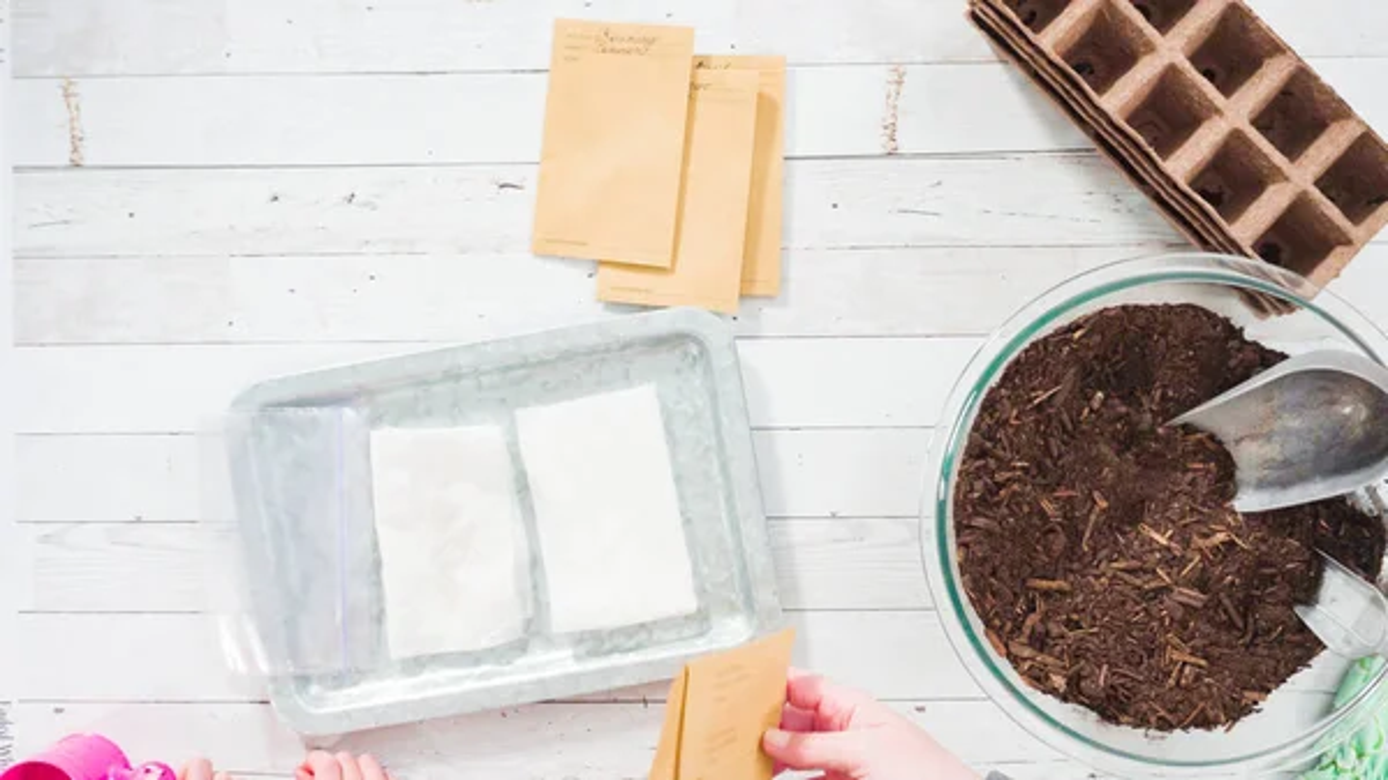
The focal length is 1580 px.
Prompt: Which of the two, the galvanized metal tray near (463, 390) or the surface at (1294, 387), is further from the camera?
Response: The galvanized metal tray near (463, 390) is farther.

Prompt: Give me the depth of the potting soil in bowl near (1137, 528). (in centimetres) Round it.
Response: I'd say 87 cm.

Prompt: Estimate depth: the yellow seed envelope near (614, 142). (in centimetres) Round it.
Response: Roughly 97 cm from the viewpoint.

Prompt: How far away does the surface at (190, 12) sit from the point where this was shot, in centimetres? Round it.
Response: Close to 99 cm.

